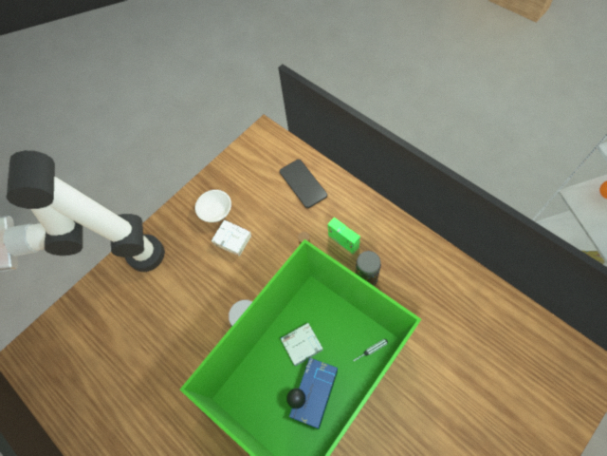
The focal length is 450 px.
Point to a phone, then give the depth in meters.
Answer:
(303, 183), 1.310 meters

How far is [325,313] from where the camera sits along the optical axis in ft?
3.752

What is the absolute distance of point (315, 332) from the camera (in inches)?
44.32

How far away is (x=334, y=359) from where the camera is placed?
1.093 meters

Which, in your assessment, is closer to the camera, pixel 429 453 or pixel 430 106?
pixel 429 453

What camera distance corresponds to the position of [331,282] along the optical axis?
3.642ft

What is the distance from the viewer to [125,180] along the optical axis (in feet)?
7.875

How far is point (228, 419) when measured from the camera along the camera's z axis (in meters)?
0.967

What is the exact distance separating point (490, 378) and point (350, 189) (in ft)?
1.992

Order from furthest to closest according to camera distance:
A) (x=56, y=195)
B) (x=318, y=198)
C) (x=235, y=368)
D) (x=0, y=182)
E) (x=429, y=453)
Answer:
(x=0, y=182) → (x=318, y=198) → (x=235, y=368) → (x=429, y=453) → (x=56, y=195)

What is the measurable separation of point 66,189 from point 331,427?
30.47 inches

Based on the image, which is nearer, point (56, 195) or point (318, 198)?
point (56, 195)

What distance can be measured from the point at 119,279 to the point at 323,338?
58.3cm

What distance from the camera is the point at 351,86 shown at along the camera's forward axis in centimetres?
256.9

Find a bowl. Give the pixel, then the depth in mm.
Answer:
(212, 205), 1305 mm

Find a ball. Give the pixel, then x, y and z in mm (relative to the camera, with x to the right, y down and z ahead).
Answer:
(296,398), at (-15, 361, 951)

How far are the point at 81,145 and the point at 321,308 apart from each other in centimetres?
200.7

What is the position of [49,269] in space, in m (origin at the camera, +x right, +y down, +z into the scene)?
(-1.248, 0.203, 2.205)

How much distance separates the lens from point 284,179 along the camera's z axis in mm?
1327

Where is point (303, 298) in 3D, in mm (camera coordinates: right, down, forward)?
(1, 184, 1165)

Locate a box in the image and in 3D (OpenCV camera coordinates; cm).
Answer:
(315, 392), at (2.6, 36.5, 99.3)
